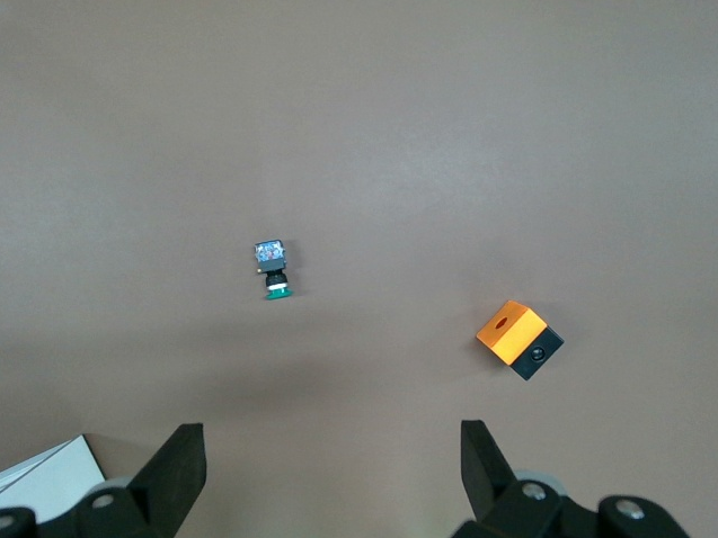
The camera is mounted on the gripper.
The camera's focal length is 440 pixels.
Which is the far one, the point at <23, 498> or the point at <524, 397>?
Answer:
The point at <524, 397>.
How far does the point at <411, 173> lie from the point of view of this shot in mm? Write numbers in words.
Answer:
Six hundred seven millimetres.
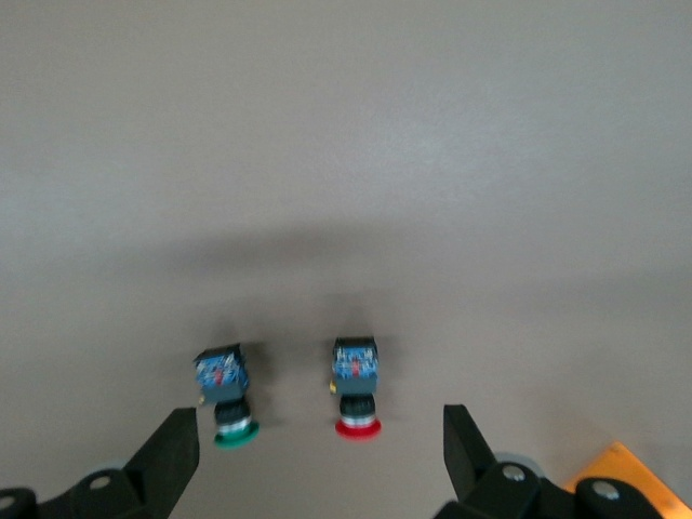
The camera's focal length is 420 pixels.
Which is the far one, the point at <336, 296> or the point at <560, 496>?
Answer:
The point at <336, 296>.
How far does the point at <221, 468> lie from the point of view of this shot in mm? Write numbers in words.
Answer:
Three hundred eighty-five millimetres.
